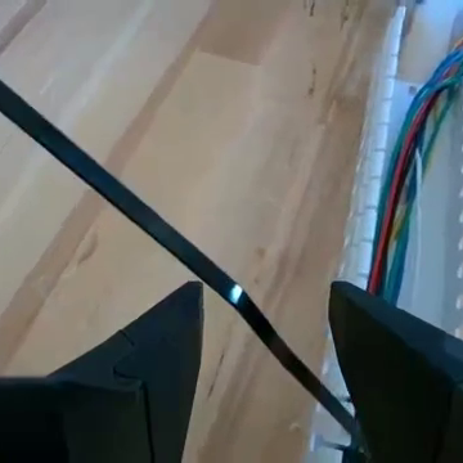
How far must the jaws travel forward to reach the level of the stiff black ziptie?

81 mm ahead.

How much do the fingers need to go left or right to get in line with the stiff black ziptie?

11 mm left to line up with the stiff black ziptie.

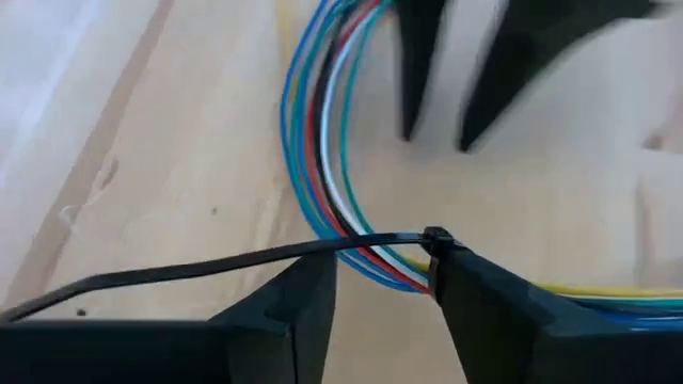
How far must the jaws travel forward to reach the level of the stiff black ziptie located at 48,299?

27 mm ahead.

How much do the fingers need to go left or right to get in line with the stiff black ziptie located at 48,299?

138 mm left to line up with the stiff black ziptie located at 48,299.

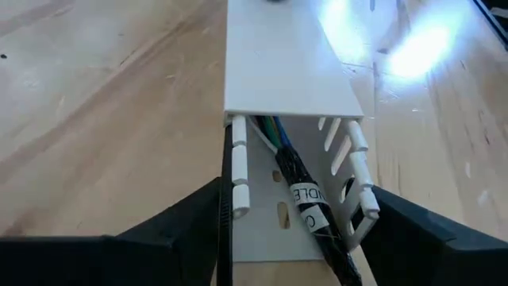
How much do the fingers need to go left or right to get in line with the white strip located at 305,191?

12 mm right to line up with the white strip located at 305,191.

